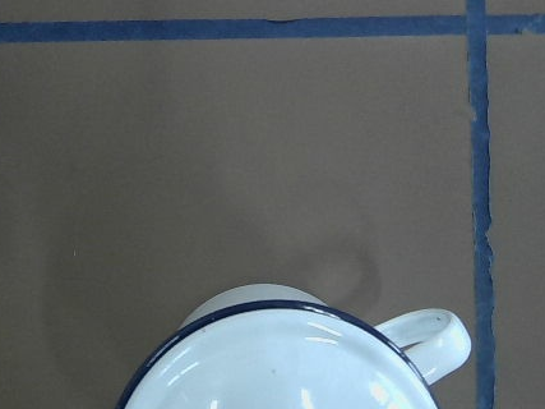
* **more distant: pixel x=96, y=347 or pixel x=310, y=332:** pixel x=96, y=347
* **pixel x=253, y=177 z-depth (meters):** 0.288
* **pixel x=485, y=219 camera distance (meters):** 0.295
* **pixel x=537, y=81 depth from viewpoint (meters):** 0.297
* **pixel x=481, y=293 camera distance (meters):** 0.295
